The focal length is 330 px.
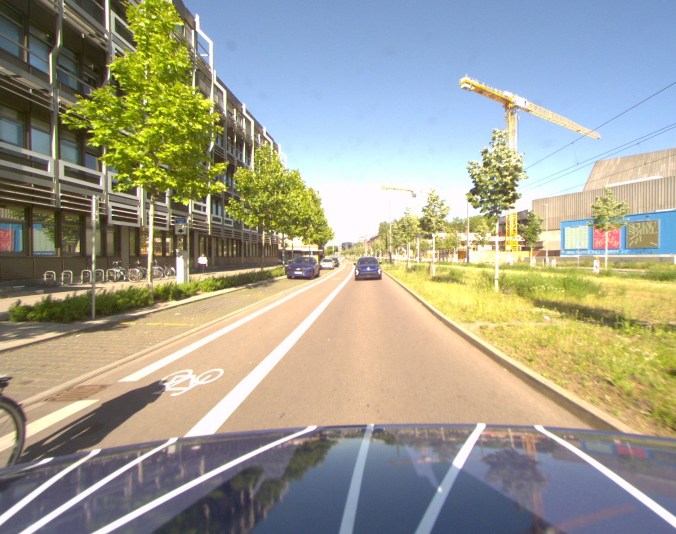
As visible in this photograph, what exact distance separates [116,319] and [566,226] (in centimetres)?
7199

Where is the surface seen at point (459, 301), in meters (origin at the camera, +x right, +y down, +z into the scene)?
(3.86, 1.06, 9.92)

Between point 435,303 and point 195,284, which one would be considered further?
point 195,284

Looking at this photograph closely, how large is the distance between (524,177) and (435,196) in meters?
11.1

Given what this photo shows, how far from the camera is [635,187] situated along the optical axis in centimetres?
6389

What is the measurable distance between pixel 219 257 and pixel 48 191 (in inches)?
858

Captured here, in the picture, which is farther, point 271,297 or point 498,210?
point 271,297

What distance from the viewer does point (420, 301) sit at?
11058 millimetres

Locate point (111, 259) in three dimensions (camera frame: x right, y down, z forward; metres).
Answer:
(-12.19, -0.44, 19.36)

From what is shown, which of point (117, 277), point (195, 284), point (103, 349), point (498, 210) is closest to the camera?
point (103, 349)

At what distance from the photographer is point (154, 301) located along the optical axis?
12047 mm

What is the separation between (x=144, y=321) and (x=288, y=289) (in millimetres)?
8828

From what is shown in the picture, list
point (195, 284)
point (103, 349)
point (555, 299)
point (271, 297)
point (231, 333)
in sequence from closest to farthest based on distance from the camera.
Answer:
1. point (103, 349)
2. point (231, 333)
3. point (555, 299)
4. point (271, 297)
5. point (195, 284)

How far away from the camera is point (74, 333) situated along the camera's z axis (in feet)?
25.1

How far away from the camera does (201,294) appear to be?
1434 centimetres

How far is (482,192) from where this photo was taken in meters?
11.7

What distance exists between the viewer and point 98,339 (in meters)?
7.52

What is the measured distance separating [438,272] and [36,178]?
21.3 metres

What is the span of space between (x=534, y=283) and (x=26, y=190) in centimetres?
1939

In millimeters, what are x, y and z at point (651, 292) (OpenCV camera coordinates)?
(11822, 957, 11189)

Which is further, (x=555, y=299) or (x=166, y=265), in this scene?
(x=166, y=265)

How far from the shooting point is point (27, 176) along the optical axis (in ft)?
49.3

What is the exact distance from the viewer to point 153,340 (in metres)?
7.46
